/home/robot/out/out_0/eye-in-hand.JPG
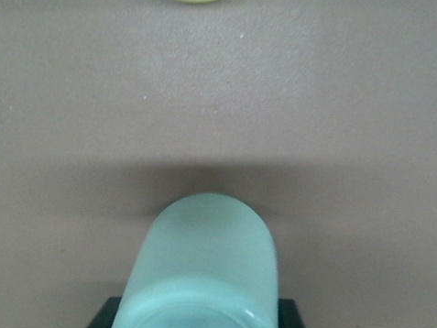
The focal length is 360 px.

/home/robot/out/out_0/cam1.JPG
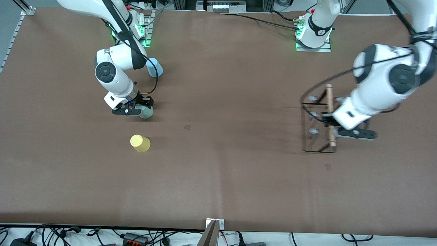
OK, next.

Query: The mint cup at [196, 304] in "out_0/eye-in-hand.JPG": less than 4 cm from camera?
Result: no
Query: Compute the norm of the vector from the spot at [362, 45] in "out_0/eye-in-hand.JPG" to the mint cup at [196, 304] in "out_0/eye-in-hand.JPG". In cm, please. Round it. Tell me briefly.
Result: Somewhere around 14 cm.
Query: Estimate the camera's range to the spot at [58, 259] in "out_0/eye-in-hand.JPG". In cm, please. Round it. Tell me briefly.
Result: Approximately 19 cm.
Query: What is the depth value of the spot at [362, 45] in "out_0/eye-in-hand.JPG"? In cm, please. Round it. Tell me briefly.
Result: Roughly 18 cm.
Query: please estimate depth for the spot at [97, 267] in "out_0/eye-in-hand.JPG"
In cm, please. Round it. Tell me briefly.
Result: That's 19 cm.
